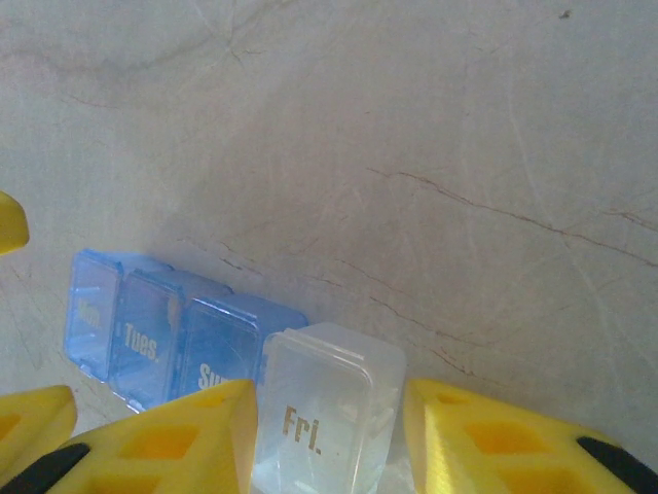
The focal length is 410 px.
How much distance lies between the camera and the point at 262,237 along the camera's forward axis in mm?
123

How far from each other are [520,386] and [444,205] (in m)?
0.043

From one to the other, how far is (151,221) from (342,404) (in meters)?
0.104

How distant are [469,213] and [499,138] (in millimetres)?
17

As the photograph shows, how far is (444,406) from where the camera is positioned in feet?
0.244

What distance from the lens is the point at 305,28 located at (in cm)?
11.5

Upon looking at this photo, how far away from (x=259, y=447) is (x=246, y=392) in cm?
2.1

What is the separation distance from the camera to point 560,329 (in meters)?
0.082

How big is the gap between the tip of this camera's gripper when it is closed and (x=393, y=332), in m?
0.023

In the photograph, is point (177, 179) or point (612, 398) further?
point (177, 179)

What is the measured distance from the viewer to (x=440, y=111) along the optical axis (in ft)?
0.312

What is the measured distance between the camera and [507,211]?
0.088 meters

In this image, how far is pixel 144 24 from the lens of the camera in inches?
5.99

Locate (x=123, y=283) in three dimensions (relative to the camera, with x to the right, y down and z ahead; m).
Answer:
(-0.061, 0.011, 0.123)

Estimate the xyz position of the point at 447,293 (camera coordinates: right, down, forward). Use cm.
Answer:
(2.9, 1.1, 9.4)

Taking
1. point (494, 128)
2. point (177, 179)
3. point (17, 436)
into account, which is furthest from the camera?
point (177, 179)

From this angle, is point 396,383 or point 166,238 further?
point 166,238

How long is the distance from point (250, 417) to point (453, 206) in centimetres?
6.5

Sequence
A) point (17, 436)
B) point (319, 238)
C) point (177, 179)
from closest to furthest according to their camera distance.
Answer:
point (17, 436)
point (319, 238)
point (177, 179)

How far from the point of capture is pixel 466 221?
9.2 cm

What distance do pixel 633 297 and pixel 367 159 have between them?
0.064m

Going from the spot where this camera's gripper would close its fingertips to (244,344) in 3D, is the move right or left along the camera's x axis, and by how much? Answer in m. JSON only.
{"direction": "left", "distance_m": 0.021}

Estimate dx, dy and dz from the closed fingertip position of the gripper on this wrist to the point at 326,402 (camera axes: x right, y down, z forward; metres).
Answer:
(-0.001, -0.003, -0.008)

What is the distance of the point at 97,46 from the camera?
16.8 cm

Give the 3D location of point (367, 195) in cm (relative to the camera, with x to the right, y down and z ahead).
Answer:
(1.1, -1.4, 10.5)

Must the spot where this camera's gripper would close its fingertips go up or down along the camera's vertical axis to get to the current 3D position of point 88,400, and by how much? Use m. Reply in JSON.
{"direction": "down", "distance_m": 0.031}

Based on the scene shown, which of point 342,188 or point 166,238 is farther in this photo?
point 166,238
